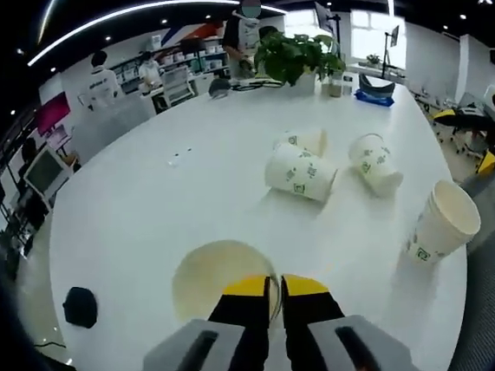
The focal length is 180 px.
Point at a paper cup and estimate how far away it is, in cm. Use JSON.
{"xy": [296, 172], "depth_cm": 23.0}
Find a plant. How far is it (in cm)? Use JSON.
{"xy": [287, 57], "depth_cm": 55.4}
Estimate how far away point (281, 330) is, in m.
0.139
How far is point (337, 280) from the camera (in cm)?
17.3
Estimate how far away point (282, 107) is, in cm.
58.1
